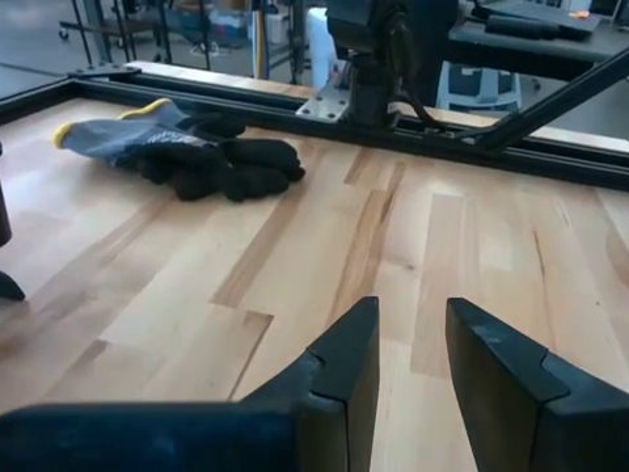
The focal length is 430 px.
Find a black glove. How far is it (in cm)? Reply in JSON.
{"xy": [189, 147], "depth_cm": 35.8}
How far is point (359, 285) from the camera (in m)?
0.295
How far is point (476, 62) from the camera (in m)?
0.858
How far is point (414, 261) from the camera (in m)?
0.324
